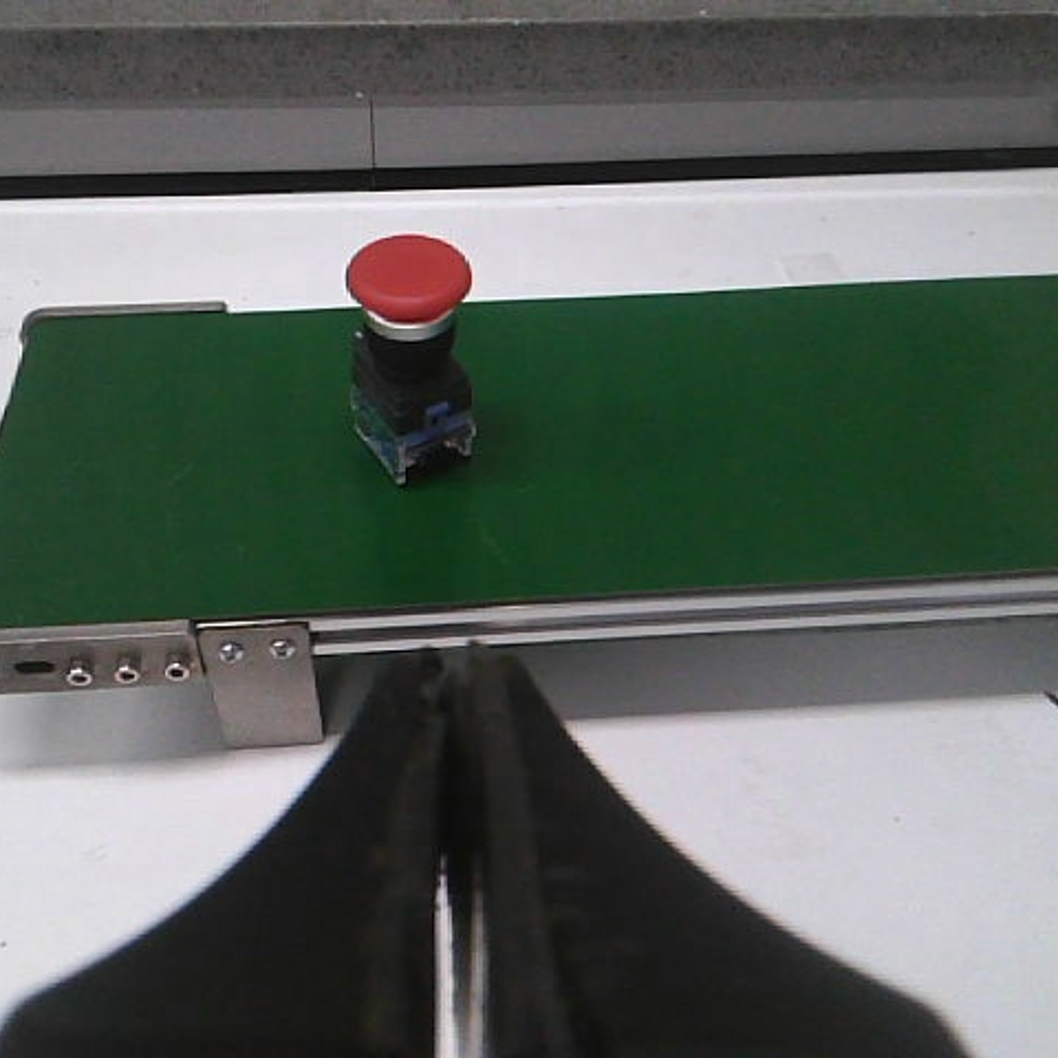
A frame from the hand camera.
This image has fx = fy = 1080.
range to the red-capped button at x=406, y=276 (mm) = 320
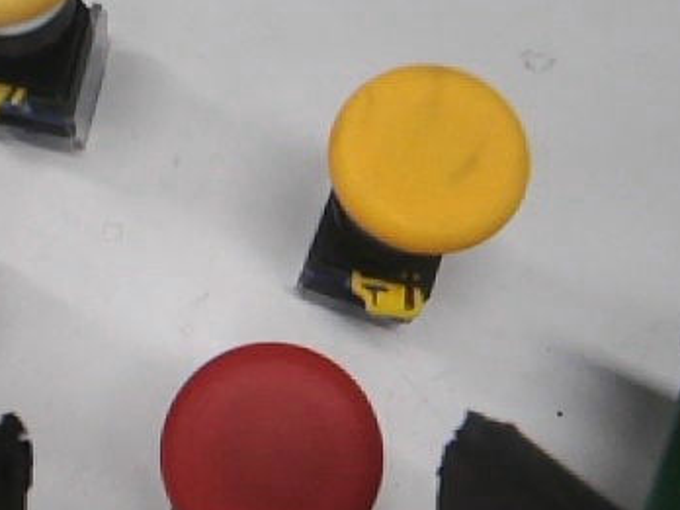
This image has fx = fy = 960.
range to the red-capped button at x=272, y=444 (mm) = 163
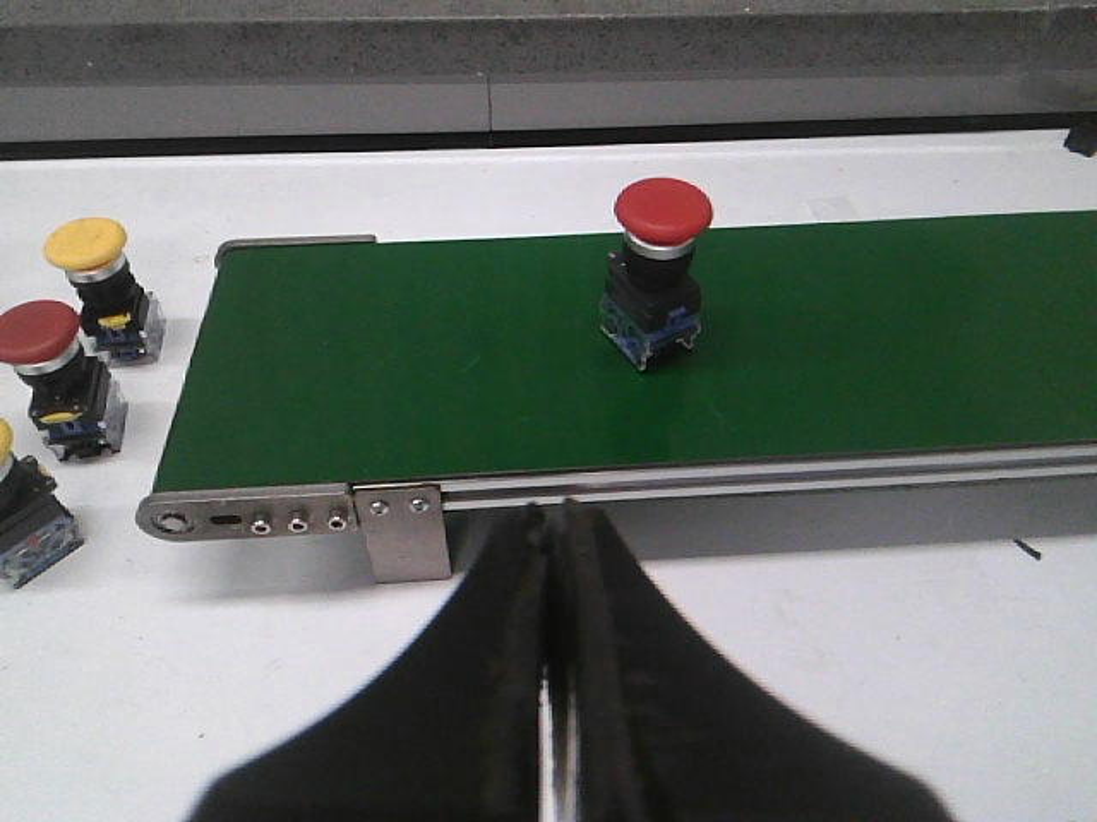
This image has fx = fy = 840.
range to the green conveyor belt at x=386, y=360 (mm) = 369
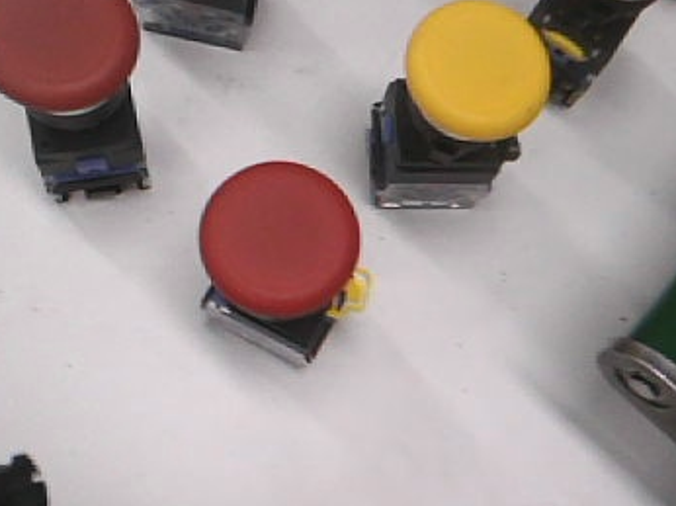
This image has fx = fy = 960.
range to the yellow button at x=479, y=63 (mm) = 242
